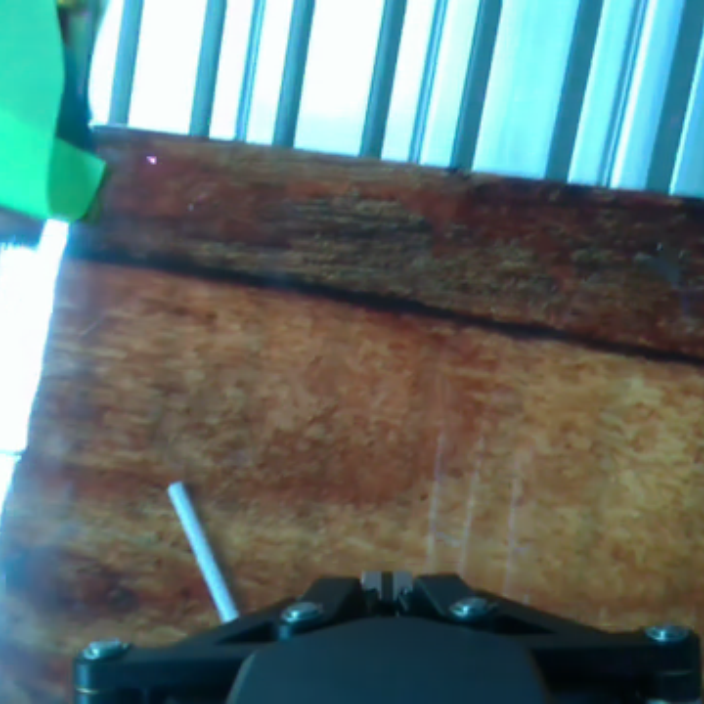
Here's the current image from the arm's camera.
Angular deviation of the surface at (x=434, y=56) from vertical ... 89°
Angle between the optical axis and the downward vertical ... 17°
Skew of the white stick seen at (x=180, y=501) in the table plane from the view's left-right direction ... 64°
